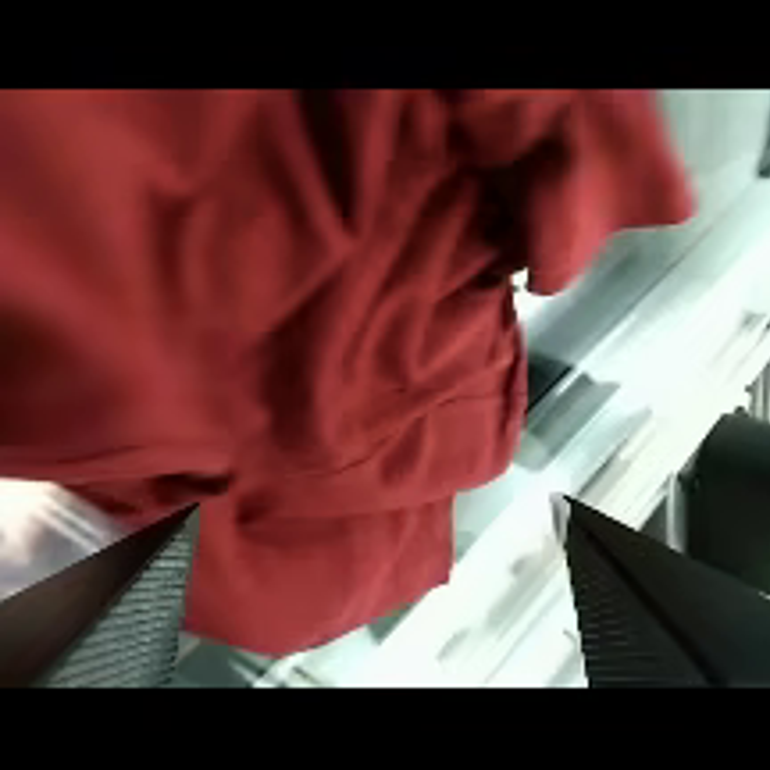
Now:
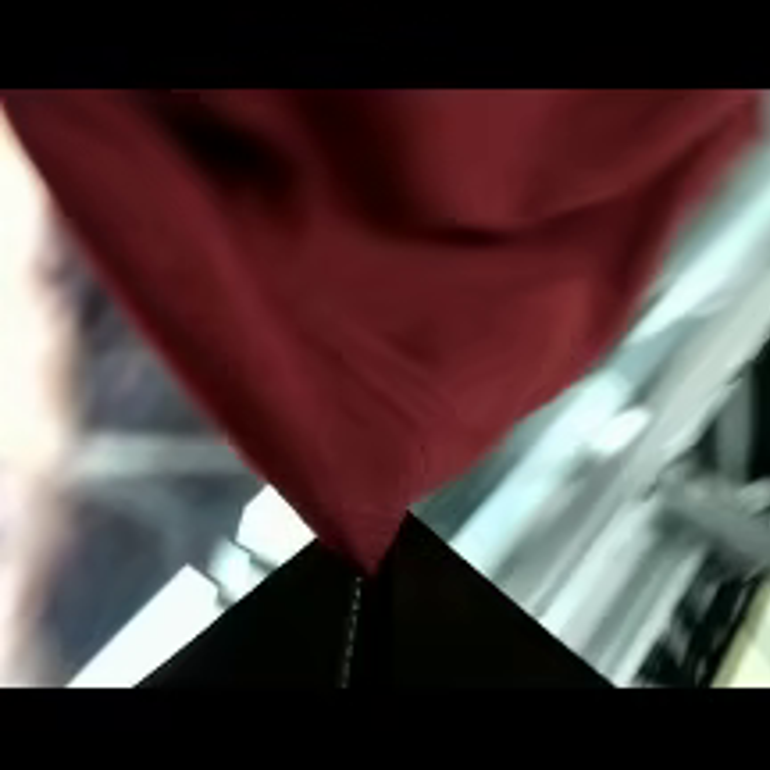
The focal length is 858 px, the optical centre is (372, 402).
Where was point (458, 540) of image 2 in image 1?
[389, 643]
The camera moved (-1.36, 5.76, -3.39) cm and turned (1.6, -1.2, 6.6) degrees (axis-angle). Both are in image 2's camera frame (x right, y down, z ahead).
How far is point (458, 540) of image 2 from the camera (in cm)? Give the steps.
Same point in image 1: (389, 643)
Lens distortion: small
Without the rotation = (389, 643) rotated by (-1.6, 1.2, -6.6) degrees = (436, 665)
Shift in y = 665 - 540 = 125 px
Pixels from centre = 665 - 402 = 263 px
Depth = (focal length * move down - pixels from centre * move ahead) / shift = (858 * 5.76 - 263 * (-3.39)) / 125 = (4942.08 - (-891.57)) / 125 = 5833.65 / 125 = 46.7 cm
